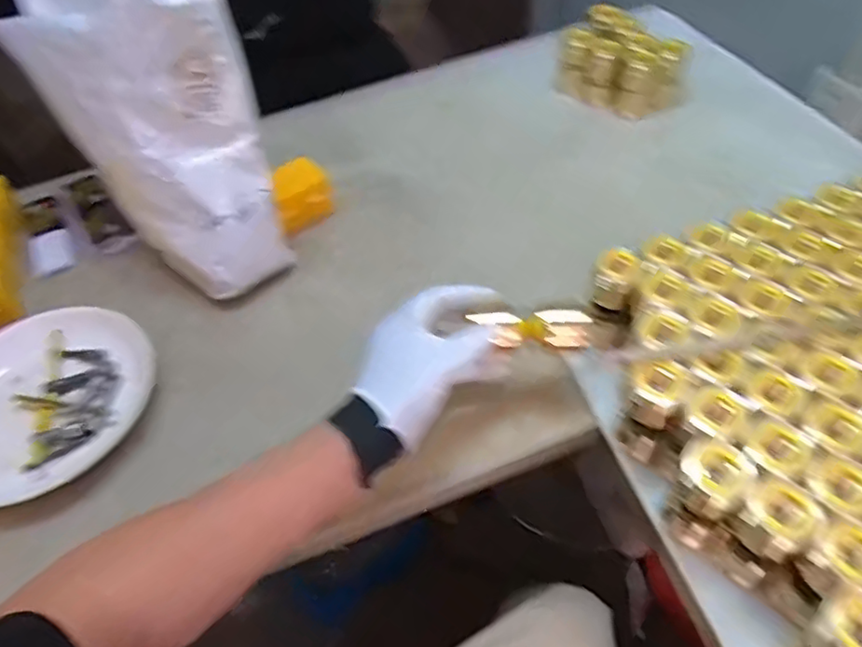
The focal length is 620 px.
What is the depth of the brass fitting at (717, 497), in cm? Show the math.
Opposite edges: (734, 447), (677, 539)
True size ≈ 7.6 cm
Size in pixels = √((734 − 677)² + (539 − 447)²) = 108 px
Depth = focal length × true size / size in pixels = 620 × 7.6 / 108 = 43.6 cm
